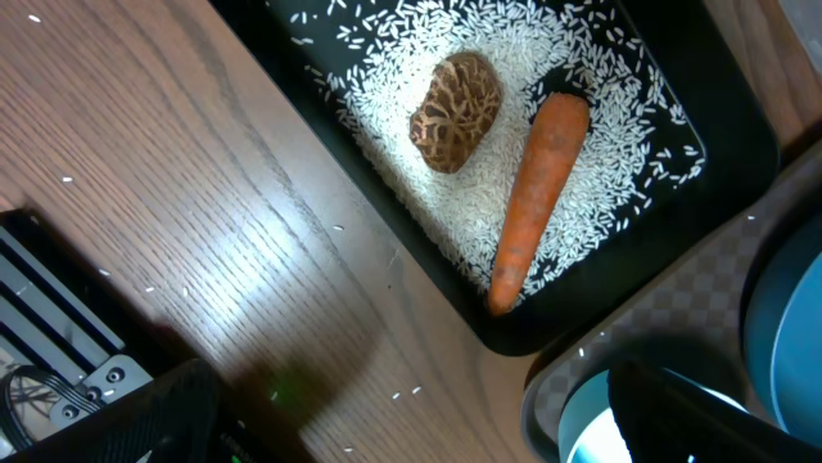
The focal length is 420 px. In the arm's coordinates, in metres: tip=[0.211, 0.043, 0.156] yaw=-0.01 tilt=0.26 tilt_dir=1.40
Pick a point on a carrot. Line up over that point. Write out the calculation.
Carrot: at (560, 124)
Spot straight below the gripper: (401, 234)
Gap right in the picture ≈ 0.083 m
Gap up in the picture ≈ 0.065 m
Picture right, in the arm's axes = (cos(yaw), sin(yaw)) = (cos(-0.01), sin(-0.01)) = (1.000, -0.010)
Picture up, in the arm's axes = (-sin(yaw), cos(yaw)) = (0.010, 1.000)
Move = gap right × picture right + gap up × picture up = 0.083 × (1.000, -0.010) + 0.065 × (0.010, 1.000) = (0.084, 0.064) m
Goal = tip + move = (0.211, 0.043) + (0.084, 0.064) = (0.295, 0.107) m
Length of the move = √(0.084² + 0.064²) = 0.106 m
Lined up before moving (within 0.02 m)? 0.106 ≥ 0.02, so no
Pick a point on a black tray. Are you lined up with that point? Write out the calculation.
Black tray: at (558, 314)
Spot straight below the gripper: (401, 234)
Gap right in the picture ≈ 0.098 m
Gap up in the picture ≈ -0.050 m
Picture right, in the arm's axes = (cos(yaw), sin(yaw)) = (cos(-0.01), sin(-0.01)) = (1.000, -0.010)
Picture up, in the arm's axes = (-sin(yaw), cos(yaw)) = (0.010, 1.000)
Move = gap right × picture right + gap up × picture up = 0.098 × (1.000, -0.010) + (-0.050) × (0.010, 1.000) = (0.098, -0.051) m
Goal = tip + move = (0.211, 0.043) + (0.098, -0.051) = (0.309, -0.008) m
Length of the move = √(0.098² + (-0.051)²) = 0.110 m
Lined up (within 0.02 m)? 0.110 ≥ 0.02, so no
